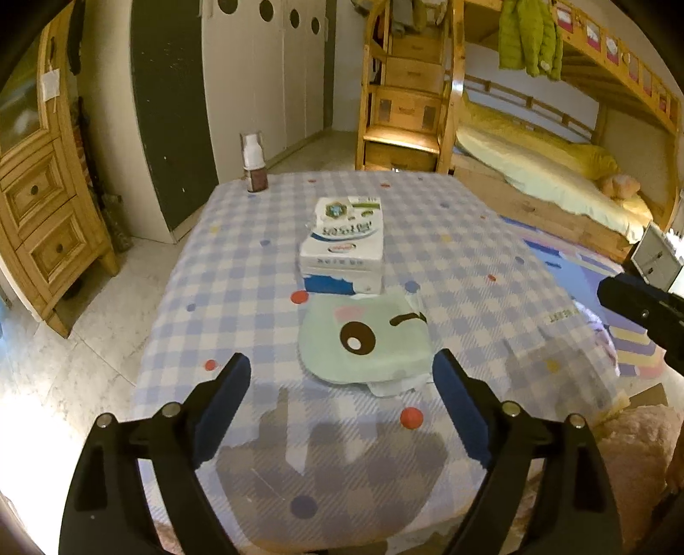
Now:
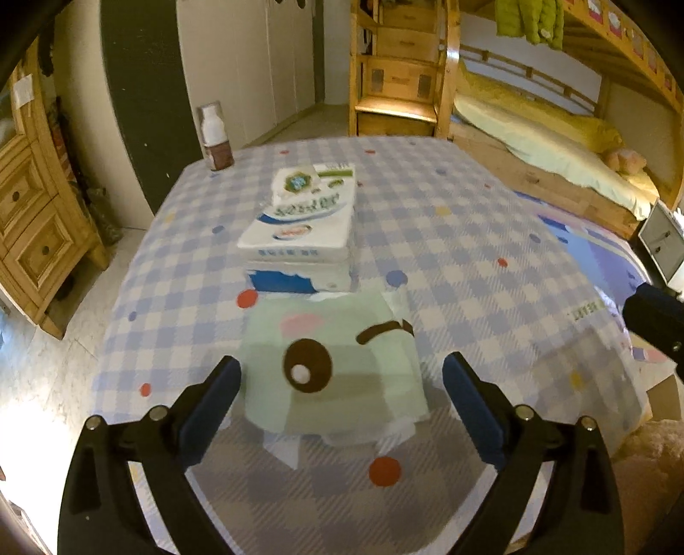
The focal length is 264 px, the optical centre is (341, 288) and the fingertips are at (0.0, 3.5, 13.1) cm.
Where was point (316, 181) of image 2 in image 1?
[350, 210]
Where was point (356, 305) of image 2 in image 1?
[386, 302]
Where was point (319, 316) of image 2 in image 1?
[362, 308]
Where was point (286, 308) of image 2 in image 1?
[335, 303]
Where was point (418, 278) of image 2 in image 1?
[428, 287]
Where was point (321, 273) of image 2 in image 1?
[361, 279]
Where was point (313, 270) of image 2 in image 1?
[355, 276]
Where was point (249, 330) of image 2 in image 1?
[308, 317]
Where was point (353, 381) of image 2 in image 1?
[390, 348]
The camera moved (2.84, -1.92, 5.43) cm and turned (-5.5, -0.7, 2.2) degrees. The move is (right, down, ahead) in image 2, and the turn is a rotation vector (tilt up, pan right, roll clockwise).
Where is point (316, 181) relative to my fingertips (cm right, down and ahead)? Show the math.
Same point in image 1: (350, 210)
Lens distortion: too large to triangulate
Estimated depth ≈ 19.0 cm
Right of the camera ≈ -1.9 cm
Down from the camera ≈ -8.2 cm
Offset = (right, down, depth) - fingertips = (-1.9, -8.2, 19.0) - (0.0, 3.5, 13.1) = (-1.9, -11.7, 5.9) cm
Between the fingers? no
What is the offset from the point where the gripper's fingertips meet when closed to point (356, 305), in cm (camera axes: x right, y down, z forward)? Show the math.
Same point in image 1: (386, 302)
Lens distortion: small
Corrected for the turn = (386, 302) rotated by (5.5, 0.7, -2.2) degrees = (389, 275)
Shift in x = 389 - 356 = 33 px
Pixels from centre = 389 - 341 = 48 px
Depth = (focal length · move right - pixels from centre · move ahead) / shift = (264 · 2.84 - 48 · 5.43) / 33 = (749.76 - 260.64) / 33 = 489.12 / 33 = 14.8 cm
Right of the camera = (x - centre x) · depth / focal length = (356 - 341) · 14.8 / 264 = 0.8 cm
Down from the camera = (y - centre y) · depth / focal length = (305 - 288) · 14.8 / 264 = 1.0 cm
Offset = (right, down, depth) - fingertips = (0.8, 1.0, 14.8) - (0.0, 3.5, 13.1) = (0.8, -2.5, 1.7) cm
Between the fingers? no
